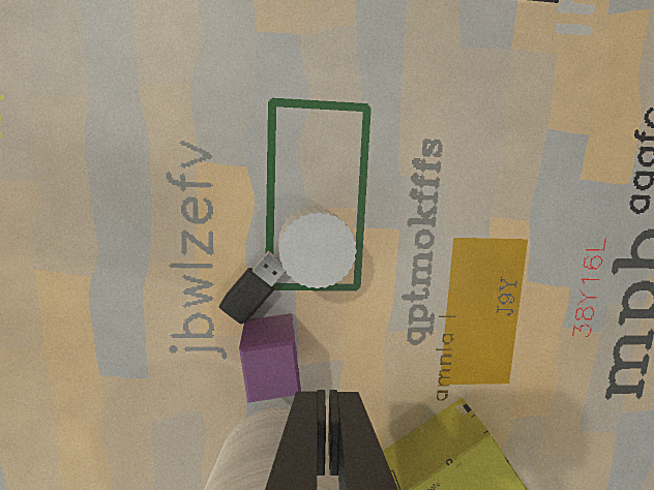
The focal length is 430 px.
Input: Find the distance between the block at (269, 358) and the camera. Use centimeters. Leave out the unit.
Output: 17.9
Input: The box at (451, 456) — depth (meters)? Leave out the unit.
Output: 0.203
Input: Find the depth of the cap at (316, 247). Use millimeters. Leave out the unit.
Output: 183
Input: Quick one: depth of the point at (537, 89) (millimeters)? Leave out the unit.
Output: 206
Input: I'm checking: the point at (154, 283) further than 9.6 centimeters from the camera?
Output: Yep.
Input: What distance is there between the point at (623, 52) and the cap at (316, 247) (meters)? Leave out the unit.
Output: 0.177
